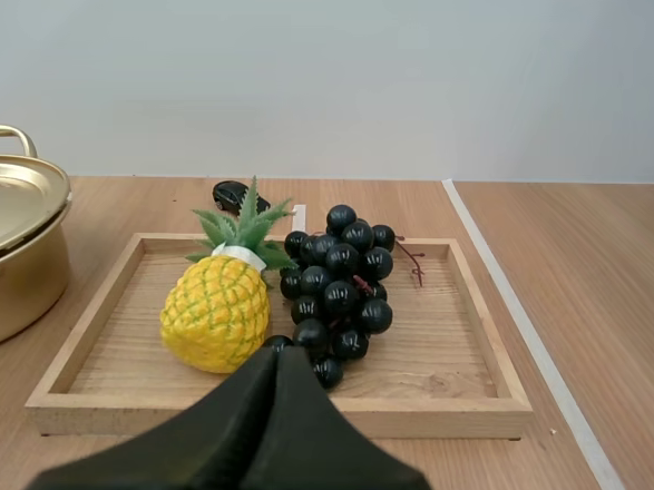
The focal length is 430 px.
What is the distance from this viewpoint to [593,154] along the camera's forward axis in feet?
1.56

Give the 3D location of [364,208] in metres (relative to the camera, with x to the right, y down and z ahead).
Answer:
(0.038, -0.036, 0.437)

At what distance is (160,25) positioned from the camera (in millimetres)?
395

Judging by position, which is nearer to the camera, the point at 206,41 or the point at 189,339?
the point at 189,339

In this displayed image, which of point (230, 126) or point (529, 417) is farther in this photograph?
point (230, 126)

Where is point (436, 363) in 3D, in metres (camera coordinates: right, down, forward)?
(0.068, 0.074, 0.266)

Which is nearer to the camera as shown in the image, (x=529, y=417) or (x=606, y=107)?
(x=529, y=417)

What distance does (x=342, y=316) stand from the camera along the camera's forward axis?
246 millimetres

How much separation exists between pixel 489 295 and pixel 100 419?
272 mm

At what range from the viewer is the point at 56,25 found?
0.39m

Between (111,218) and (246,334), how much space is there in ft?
0.82

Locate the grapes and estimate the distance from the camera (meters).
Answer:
(338, 290), 0.247 meters

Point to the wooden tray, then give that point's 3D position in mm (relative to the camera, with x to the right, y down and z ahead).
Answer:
[450,350], at (79, 67, 275)

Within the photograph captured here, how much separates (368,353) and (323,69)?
28.3 centimetres

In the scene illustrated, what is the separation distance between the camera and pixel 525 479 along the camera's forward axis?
217 millimetres

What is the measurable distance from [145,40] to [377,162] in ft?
0.84

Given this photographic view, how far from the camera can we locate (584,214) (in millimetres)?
436

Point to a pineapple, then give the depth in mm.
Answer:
(218, 312), 225 mm

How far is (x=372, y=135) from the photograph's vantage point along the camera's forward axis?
46.0 centimetres

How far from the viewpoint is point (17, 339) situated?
0.28 metres
